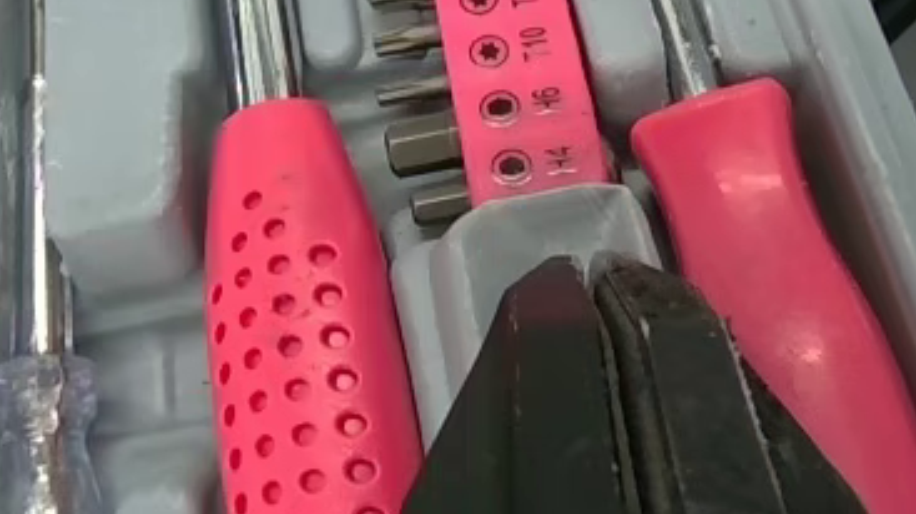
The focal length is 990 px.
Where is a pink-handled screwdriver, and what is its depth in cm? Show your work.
Location: (720, 158)
Endpoints: (678, 244), (807, 191)
Apparent size = √((807 - 678)² + (244 - 191)²) = 139 px
Actual size ≈ 1.5 cm
Depth = focal length × actual size / apparent size = 990 × 1.5 / 139 = 10.7 cm
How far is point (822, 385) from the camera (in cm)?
9.6
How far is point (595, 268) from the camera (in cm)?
10.3
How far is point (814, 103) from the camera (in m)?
0.112
